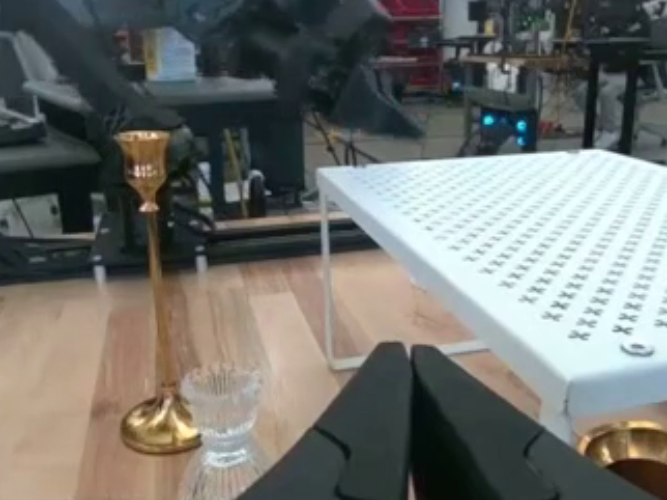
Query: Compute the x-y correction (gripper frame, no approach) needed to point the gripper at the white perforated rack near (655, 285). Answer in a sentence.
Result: Aligning the claw with the white perforated rack near (655, 285) in the gripper frame takes 4.1in to the right and 1.6in down.
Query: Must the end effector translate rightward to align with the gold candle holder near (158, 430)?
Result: No.
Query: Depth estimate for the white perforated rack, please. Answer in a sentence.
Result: The estimated depth of the white perforated rack from the camera is 9.8in.
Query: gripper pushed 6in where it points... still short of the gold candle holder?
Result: Yes.
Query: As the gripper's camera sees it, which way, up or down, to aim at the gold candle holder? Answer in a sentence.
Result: To point right at the gold candle holder, the image-frame shift for the gripper is down.
